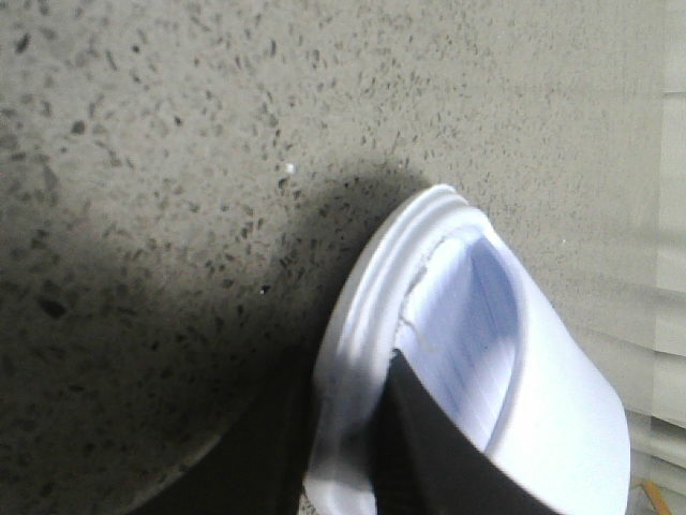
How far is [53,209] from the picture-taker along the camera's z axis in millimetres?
83

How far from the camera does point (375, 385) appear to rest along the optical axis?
98mm

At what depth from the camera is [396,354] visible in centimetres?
11.0

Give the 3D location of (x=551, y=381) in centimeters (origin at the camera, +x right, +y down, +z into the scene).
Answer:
(6.2, 4.3, 15.9)

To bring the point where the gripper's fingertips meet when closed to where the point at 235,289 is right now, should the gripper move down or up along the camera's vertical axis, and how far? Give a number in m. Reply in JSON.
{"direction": "up", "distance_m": 0.022}

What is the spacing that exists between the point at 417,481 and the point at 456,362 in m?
0.090

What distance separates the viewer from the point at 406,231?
11.6 centimetres

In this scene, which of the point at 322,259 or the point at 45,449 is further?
the point at 322,259

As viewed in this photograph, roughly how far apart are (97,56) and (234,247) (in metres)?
0.044

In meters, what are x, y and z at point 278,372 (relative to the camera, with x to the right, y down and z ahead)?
(-0.012, 0.025, 0.098)

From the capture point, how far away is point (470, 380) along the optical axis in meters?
0.157

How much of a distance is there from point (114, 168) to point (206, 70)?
0.026m

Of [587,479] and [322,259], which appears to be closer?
[322,259]

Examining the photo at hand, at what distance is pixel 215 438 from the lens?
11.8cm

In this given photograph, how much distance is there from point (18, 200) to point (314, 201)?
0.213ft

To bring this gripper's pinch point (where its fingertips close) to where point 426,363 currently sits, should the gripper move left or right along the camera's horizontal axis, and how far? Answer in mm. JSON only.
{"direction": "right", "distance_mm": 23}

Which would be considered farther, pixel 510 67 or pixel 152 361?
pixel 510 67

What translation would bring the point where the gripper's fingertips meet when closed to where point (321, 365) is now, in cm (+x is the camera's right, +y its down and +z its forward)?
(-0.4, -0.9, -1.9)

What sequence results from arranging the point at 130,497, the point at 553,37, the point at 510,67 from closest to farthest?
the point at 130,497 < the point at 510,67 < the point at 553,37

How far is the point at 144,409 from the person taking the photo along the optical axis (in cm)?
10.2

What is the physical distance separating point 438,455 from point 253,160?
0.224 feet

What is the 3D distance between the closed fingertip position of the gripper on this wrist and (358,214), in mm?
48

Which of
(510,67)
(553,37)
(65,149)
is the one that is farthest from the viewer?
(553,37)

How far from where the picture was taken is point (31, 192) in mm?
80

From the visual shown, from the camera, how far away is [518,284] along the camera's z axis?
0.154 m

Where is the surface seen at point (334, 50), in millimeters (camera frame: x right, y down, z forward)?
(-2, -44, 126)
